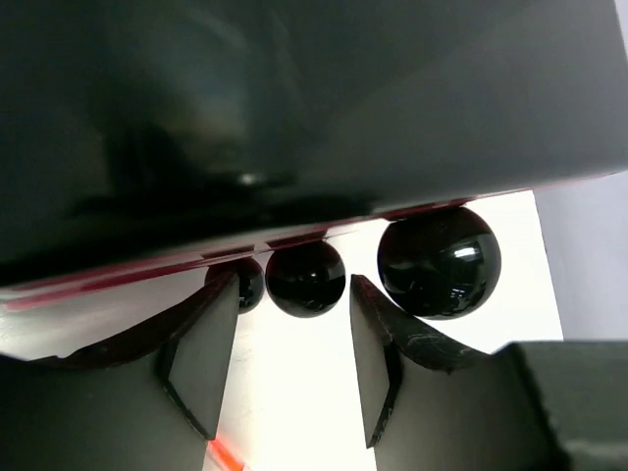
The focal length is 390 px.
Question: Which one is deeper in the image, point <86, 328> or point <250, 405>? Reply in plain English.
Answer: Point <250, 405>, it's more distant.

Question: In three-dimensional space, how far apart are point <293, 441> and point <614, 122>? No need to be exact. Reply in plain English.
Answer: Best guess: 23 centimeters.

Question: Could you work out the distance between point <57, 382> and point <86, 328>? No need to be exact. Reply in plain English.
Answer: Close to 16 centimeters.

Question: Quick one: point <293, 441> nearer the lens than point <57, 382>?
Answer: No

Question: Tell me how far into the scene point <513, 379> sits, measured from the camera. No need to be exact. Reply in plain English.
Answer: Roughly 4 centimeters.

